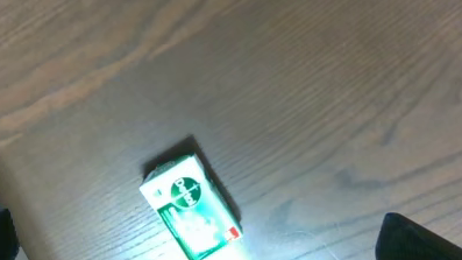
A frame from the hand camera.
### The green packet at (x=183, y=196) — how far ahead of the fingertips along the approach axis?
19.3 centimeters

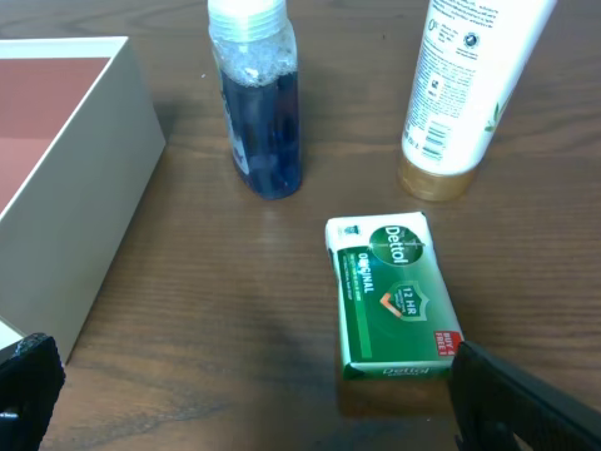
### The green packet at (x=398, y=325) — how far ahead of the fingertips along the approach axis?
7.4 centimeters

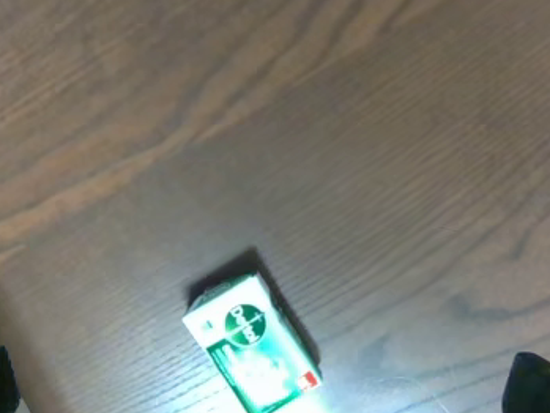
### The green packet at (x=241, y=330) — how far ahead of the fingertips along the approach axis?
19.3 centimeters

